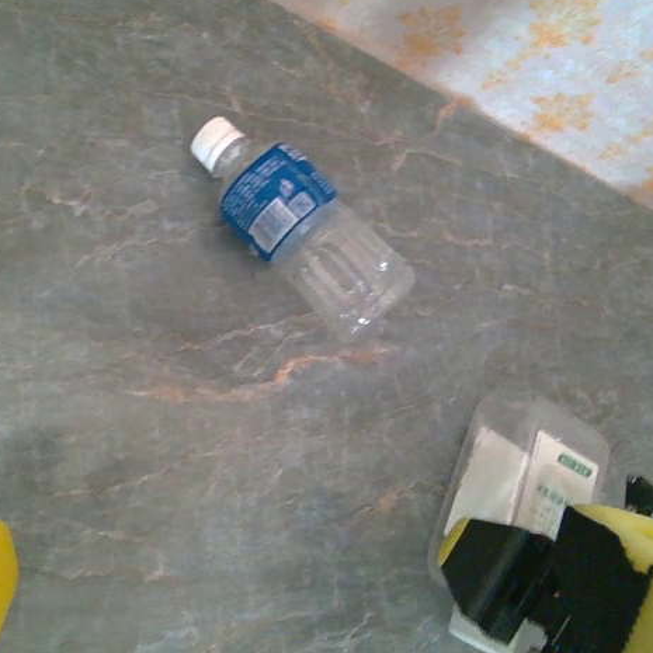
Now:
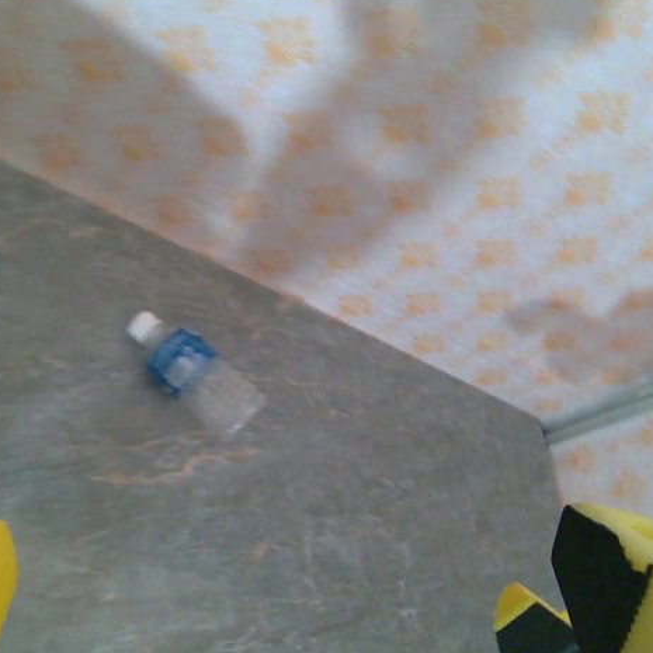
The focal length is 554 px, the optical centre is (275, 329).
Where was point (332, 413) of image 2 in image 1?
[507, 289]
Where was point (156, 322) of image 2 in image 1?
[236, 137]
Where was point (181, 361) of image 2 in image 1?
[276, 206]
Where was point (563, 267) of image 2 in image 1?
out of view
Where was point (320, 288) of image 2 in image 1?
[510, 83]
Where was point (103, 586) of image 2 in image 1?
[147, 558]
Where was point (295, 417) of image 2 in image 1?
[452, 295]
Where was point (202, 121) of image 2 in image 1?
out of view
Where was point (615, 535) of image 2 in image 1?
on the gripper
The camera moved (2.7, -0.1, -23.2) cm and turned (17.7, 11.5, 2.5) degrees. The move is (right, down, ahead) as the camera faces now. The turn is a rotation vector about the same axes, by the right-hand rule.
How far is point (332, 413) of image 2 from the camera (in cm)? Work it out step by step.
Match in image 1: (507, 289)
Lens distortion: small
With the camera's turn undone = (507, 289) rotated by (-17.7, -11.5, -2.5) degrees = (390, 453)
Shift in x = 390 - 332 = 58 px
Pixels from centre = 390 - 275 = 115 px
Depth = (focal length · move right - pixels from centre · move ahead) / shift = (554 · 2.7 - 115 · (-23.2)) / 58 = (1495.8 - (-2668)) / 58 = 4163.8 / 58 = 71.8 cm
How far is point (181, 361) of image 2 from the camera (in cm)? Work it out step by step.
Match in image 1: (276, 206)
Lens distortion: small
With the camera's turn undone = (276, 206) rotated by (-17.7, -11.5, -2.5) degrees = (162, 382)
Shift in y = 382 - 361 = 21 px
Pixels from centre = 382 - 329 = 53 px
Depth = (focal length · move down - pixels from centre · move ahead) / shift = (554 · (-0.1) - 53 · (-23.2)) / 21 = (-55.4 - (-1229.6)) / 21 = 1174.2 / 21 = 55.9 cm
